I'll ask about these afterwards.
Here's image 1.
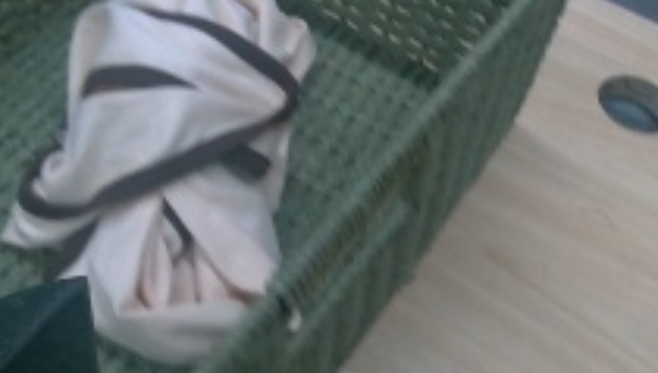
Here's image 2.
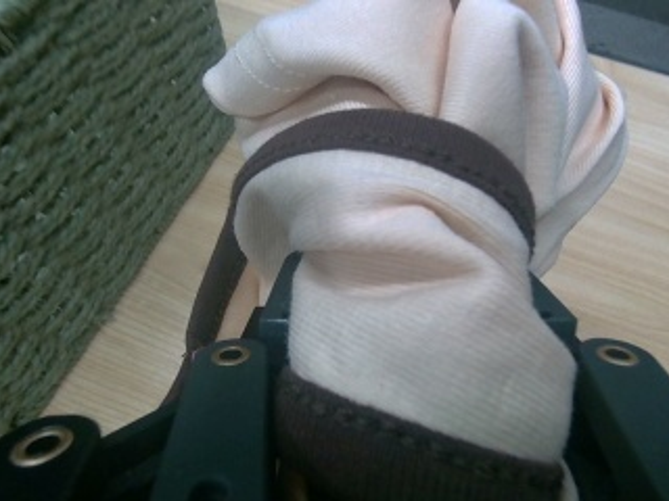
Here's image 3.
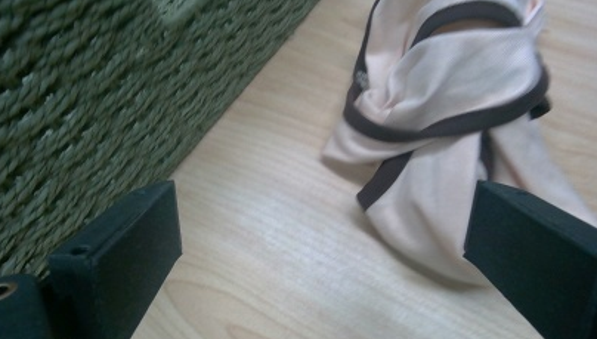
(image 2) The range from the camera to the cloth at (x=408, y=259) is 6.7 cm.
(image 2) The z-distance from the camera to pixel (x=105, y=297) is 20.5 cm.
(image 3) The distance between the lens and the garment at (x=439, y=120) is 14.7 cm.
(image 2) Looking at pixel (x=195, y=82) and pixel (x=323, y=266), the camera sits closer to pixel (x=323, y=266).
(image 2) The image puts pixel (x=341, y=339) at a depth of 6.7 cm.
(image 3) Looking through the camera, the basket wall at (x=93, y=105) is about 12.7 cm away.
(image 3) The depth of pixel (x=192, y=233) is 17.3 cm.
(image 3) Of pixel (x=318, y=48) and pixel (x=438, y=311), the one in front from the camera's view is pixel (x=438, y=311).
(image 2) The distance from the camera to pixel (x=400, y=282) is 6.8 cm.
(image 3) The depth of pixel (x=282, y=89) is 21.9 cm.
